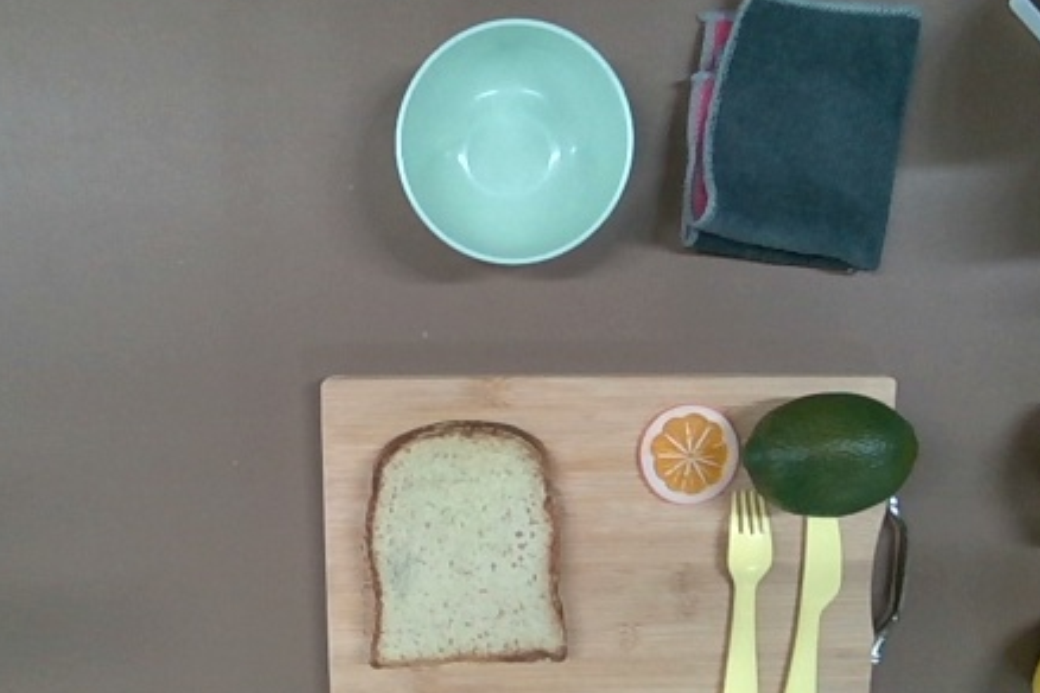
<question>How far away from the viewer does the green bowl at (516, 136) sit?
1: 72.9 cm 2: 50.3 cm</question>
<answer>2</answer>
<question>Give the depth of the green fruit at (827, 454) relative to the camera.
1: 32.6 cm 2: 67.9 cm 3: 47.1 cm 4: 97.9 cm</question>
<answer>3</answer>
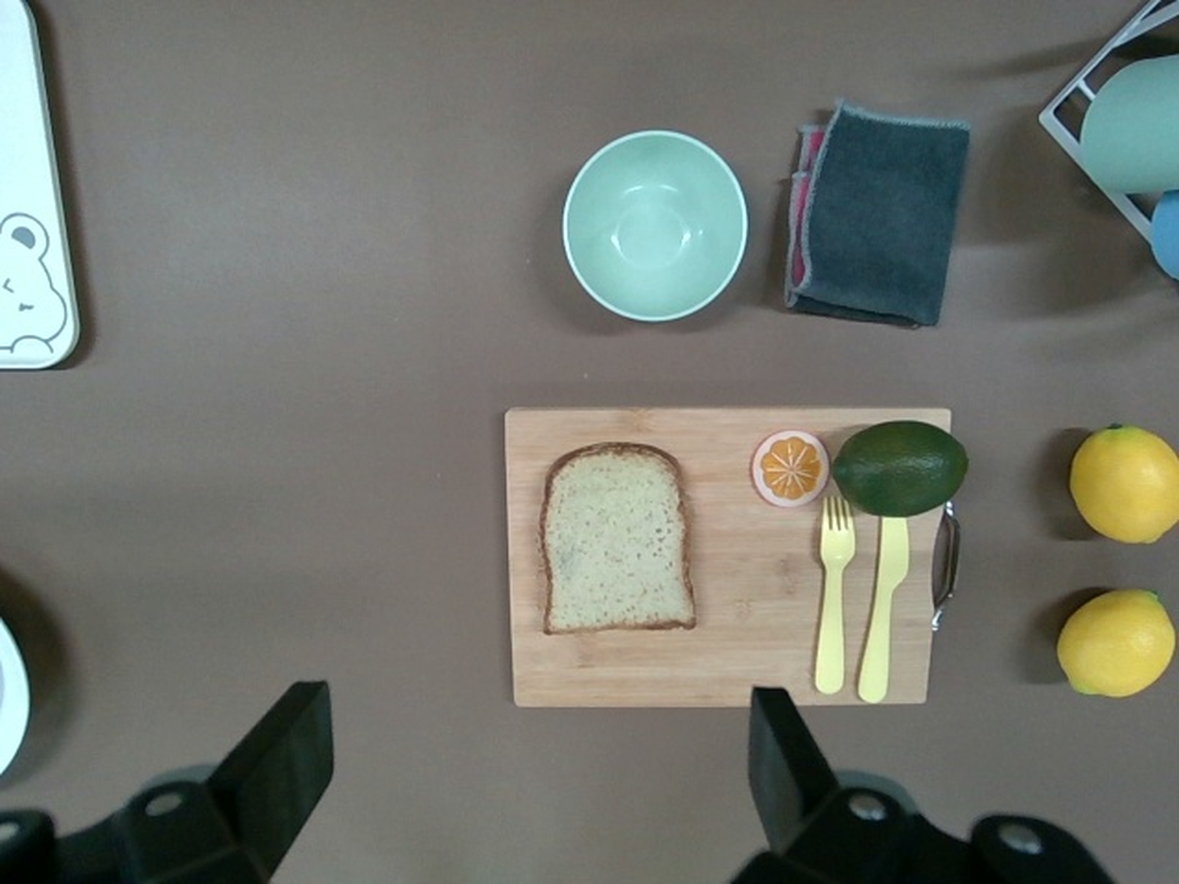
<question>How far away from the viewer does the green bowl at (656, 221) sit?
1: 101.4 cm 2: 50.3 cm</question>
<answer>2</answer>
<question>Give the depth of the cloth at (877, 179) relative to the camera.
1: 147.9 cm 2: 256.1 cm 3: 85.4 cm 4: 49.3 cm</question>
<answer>4</answer>
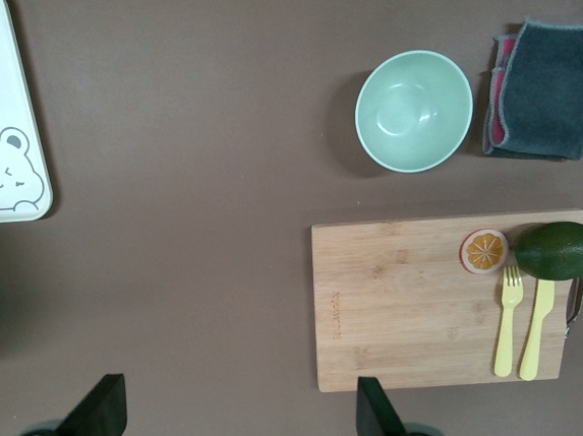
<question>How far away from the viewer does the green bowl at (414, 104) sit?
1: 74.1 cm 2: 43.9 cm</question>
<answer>2</answer>
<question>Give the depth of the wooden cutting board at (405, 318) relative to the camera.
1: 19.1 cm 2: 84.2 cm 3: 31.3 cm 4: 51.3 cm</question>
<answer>4</answer>
